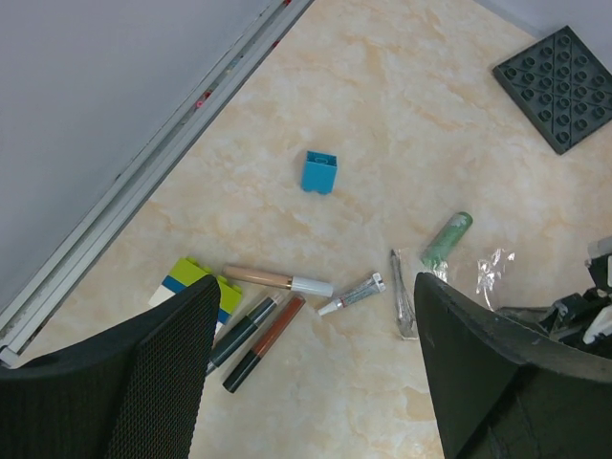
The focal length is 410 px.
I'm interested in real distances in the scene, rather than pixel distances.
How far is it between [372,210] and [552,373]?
14.45 inches

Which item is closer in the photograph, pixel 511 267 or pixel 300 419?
pixel 300 419

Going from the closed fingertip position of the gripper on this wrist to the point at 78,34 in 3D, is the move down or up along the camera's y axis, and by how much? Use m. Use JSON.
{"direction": "up", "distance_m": 0.161}

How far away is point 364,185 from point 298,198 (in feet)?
0.234

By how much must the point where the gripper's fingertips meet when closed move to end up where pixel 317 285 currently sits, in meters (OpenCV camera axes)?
(0.007, 0.033, 0.238)

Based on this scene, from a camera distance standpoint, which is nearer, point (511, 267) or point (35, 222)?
point (35, 222)

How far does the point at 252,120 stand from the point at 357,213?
0.148m

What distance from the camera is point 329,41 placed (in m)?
0.477

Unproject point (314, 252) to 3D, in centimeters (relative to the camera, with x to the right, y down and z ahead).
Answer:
(0.8, 2.3, 40.9)

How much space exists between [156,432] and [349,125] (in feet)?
1.316

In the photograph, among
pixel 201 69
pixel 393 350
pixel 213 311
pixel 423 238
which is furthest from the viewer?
pixel 201 69

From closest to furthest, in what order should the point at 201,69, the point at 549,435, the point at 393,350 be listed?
the point at 549,435 → the point at 393,350 → the point at 201,69

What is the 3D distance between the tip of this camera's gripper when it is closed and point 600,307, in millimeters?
246

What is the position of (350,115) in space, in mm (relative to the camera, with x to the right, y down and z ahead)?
(49, -126, 454)

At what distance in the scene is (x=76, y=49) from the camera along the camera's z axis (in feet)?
1.015

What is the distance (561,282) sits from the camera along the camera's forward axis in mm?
426

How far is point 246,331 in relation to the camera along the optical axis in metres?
0.368

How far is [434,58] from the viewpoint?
0.486 meters

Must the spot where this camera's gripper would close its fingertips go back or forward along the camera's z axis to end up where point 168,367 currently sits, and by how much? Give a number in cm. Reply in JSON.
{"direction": "back", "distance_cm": 5.2}

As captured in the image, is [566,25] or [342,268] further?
[566,25]

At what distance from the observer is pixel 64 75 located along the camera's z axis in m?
0.312

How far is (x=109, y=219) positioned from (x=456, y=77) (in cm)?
41.7

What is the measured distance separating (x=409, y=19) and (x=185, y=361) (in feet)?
1.677

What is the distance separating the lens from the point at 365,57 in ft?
1.563

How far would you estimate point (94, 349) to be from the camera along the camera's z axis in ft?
0.266

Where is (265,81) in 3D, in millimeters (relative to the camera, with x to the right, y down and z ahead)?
(-44, -162, 455)

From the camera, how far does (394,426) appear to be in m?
0.372
